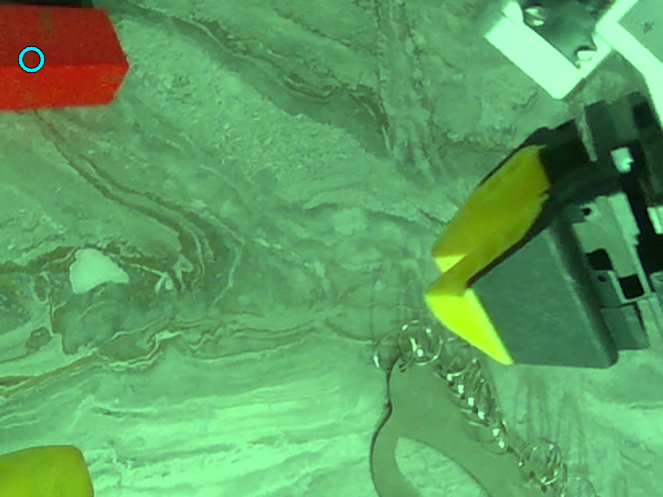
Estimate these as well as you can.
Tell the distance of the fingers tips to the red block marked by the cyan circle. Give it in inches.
approximately 8.8 in
